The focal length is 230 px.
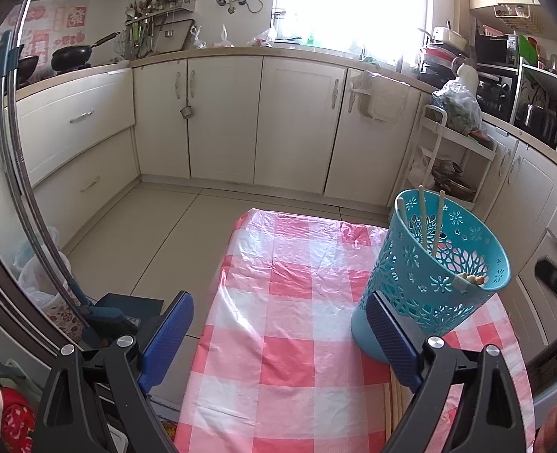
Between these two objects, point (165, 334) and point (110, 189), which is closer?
point (165, 334)

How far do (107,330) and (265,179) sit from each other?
3.237 feet

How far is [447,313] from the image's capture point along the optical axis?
0.419 ft

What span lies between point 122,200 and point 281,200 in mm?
925

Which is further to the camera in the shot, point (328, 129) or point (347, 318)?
point (328, 129)

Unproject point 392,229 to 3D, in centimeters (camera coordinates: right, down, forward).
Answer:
(9.0, 0.2, 16.8)

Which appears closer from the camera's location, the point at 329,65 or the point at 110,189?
the point at 329,65

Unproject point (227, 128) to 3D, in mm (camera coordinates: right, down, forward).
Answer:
(-247, -474, 1025)

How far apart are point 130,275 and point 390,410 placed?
2.958 feet

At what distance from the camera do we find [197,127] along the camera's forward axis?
40.44 inches

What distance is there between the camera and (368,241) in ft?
1.223

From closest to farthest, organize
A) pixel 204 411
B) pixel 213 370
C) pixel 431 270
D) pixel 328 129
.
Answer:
pixel 431 270
pixel 204 411
pixel 213 370
pixel 328 129

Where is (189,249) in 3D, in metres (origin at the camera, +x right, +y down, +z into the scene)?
(-0.363, 0.093, 0.897)

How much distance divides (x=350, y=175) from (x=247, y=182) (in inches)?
21.08

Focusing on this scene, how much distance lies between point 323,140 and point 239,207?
0.530 m

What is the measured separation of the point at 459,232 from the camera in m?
0.196

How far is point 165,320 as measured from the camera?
0.270ft

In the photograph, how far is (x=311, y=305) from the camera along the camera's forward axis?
0.872ft

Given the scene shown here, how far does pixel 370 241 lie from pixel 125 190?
1.322m

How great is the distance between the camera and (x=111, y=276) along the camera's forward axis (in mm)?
723

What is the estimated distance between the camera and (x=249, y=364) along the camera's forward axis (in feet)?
0.652

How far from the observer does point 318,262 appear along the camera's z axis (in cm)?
32.4

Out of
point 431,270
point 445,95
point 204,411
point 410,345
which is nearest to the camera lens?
point 410,345
